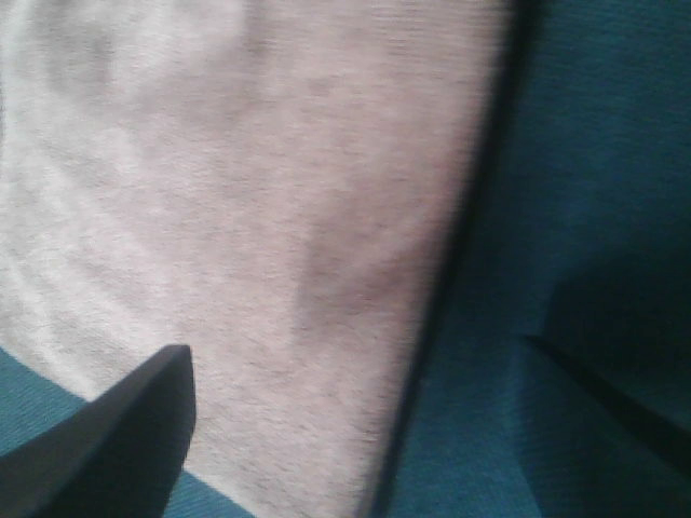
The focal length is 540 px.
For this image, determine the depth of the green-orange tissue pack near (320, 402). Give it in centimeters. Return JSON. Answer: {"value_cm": null}
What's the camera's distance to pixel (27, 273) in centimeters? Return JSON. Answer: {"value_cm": 20.1}
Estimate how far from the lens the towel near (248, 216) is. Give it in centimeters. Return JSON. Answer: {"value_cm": 15.1}
